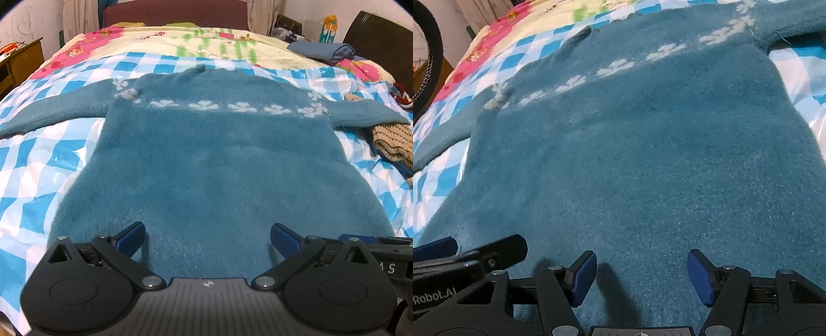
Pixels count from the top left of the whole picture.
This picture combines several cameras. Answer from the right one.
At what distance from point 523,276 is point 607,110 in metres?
0.185

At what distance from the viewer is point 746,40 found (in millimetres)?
249

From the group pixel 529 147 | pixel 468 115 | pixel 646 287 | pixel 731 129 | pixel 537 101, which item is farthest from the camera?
pixel 468 115

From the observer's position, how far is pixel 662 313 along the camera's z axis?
13.1 cm

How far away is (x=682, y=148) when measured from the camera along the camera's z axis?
0.650 ft

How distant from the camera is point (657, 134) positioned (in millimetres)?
223

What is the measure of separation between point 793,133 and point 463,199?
1.149 ft

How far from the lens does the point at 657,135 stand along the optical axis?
22.1 centimetres

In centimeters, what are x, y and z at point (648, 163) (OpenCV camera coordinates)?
(2.3, -0.4, 20.4)

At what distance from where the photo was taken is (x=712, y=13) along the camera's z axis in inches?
12.93

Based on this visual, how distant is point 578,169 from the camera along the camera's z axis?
0.772 feet

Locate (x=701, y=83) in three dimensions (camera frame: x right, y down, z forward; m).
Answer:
(0.081, -0.087, 0.247)

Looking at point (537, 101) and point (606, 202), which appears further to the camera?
point (537, 101)

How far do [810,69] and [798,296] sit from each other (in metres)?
0.256

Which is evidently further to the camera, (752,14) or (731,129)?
(752,14)

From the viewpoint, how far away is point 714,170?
0.172 meters

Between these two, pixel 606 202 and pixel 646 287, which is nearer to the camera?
pixel 646 287

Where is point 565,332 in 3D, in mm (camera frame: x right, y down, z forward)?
(-14, 40, 55)

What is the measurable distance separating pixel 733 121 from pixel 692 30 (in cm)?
20.0

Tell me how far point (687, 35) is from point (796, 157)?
0.246 metres

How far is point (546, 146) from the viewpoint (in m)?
0.285

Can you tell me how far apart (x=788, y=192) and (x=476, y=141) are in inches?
15.16

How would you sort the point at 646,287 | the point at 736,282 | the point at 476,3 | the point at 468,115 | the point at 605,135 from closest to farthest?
the point at 736,282
the point at 646,287
the point at 605,135
the point at 468,115
the point at 476,3
